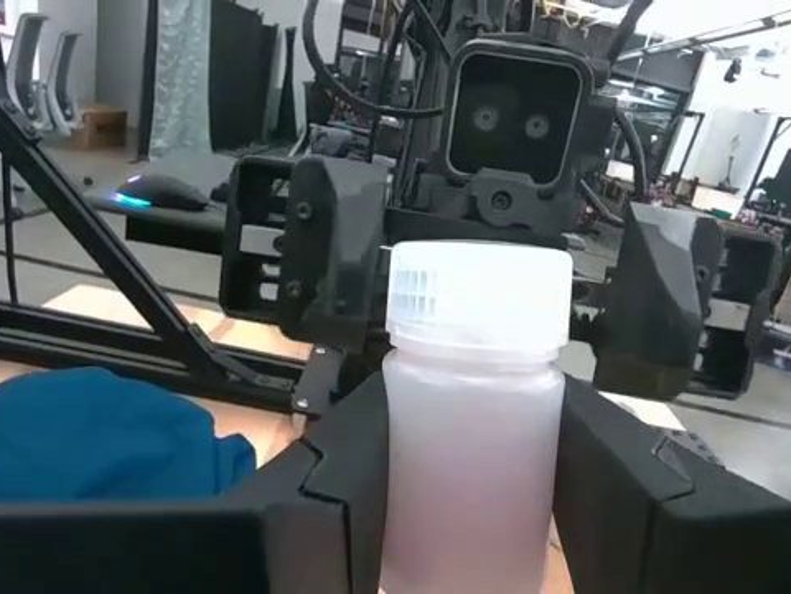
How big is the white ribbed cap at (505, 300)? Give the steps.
Physical size: about 3.1 cm
Opposite edges: (389, 293), (570, 304)
Apparent size = sqrt((570 - 389)^2 + (304 - 293)^2) = 181 px
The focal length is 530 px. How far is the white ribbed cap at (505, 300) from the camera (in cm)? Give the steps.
Depth = focal length * physical size / apparent size = 530 * 3.1 / 181 = 9.1 cm
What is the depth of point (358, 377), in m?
0.493
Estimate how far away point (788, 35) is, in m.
4.522
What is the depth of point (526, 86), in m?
0.191
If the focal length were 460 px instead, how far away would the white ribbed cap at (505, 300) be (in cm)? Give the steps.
Depth = focal length * physical size / apparent size = 460 * 3.1 / 181 = 7.9 cm
